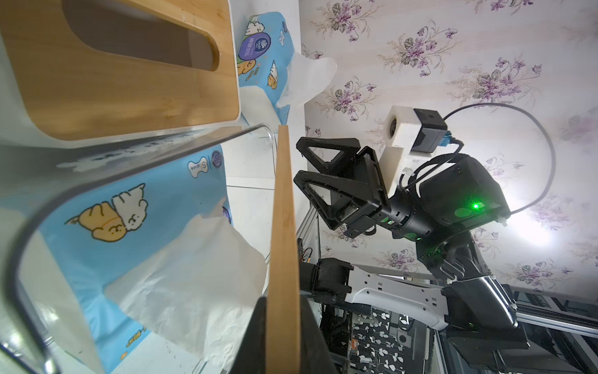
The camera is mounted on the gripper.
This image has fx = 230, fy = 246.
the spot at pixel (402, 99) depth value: 0.686 meters
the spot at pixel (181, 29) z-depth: 0.163 meters
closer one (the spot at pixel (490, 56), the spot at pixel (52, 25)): The spot at pixel (52, 25)
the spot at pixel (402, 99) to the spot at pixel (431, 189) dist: 0.482 meters
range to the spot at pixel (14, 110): 0.088 meters
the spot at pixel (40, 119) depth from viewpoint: 0.093 meters
